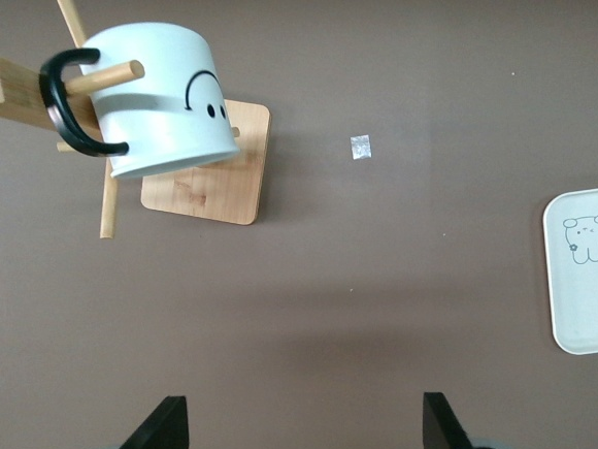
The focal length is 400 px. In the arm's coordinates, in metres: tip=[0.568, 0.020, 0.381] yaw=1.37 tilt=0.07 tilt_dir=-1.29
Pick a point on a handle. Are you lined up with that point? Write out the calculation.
Handle: pixel (54, 92)
Where the gripper would land: (344, 263)
Error right in the image ≈ -0.142 m
Error up in the image ≈ 0.145 m
Image right, in the arm's axes = (cos(yaw), sin(yaw)) = (cos(1.37), sin(1.37)) = (0.199, 0.980)
Image up, in the arm's axes = (-sin(yaw), cos(yaw)) = (-0.980, 0.199)
Move = error right × image right + error up × image up = -0.142 × (0.199, 0.980) + 0.145 × (-0.980, 0.199) = (-0.170, -0.110) m
New position = tip + move = (0.568, 0.020) + (-0.170, -0.110) = (0.398, -0.090) m
Distance to move = √((-0.170)² + (-0.110)²) = 0.202 m
Lined up (within 0.02 m)? 0.202 ≥ 0.02, so no
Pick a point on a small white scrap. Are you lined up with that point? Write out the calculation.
Small white scrap: pixel (361, 145)
Where the gripper would land: (344, 263)
Error right in the image ≈ 0.025 m
Error up in the image ≈ 0.157 m
Image right, in the arm's axes = (cos(yaw), sin(yaw)) = (cos(1.37), sin(1.37)) = (0.199, 0.980)
Image up, in the arm's axes = (-sin(yaw), cos(yaw)) = (-0.980, 0.199)
Move = error right × image right + error up × image up = 0.025 × (0.199, 0.980) + 0.157 × (-0.980, 0.199) = (-0.149, 0.056) m
New position = tip + move = (0.568, 0.020) + (-0.149, 0.056) = (0.419, 0.076) m
Distance to move = √((-0.149)² + 0.056²) = 0.159 m
Lined up (within 0.02 m)? 0.159 ≥ 0.02, so no
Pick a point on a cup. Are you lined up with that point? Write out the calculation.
Cup: pixel (163, 121)
Where the gripper would land: (344, 263)
Error right in the image ≈ -0.098 m
Error up in the image ≈ 0.134 m
Image right, in the arm's axes = (cos(yaw), sin(yaw)) = (cos(1.37), sin(1.37)) = (0.199, 0.980)
Image up, in the arm's axes = (-sin(yaw), cos(yaw)) = (-0.980, 0.199)
Move = error right × image right + error up × image up = -0.098 × (0.199, 0.980) + 0.134 × (-0.980, 0.199) = (-0.151, -0.069) m
New position = tip + move = (0.568, 0.020) + (-0.151, -0.069) = (0.417, -0.049) m
Distance to move = √((-0.151)² + (-0.069)²) = 0.166 m
Lined up (within 0.02 m)? 0.166 ≥ 0.02, so no
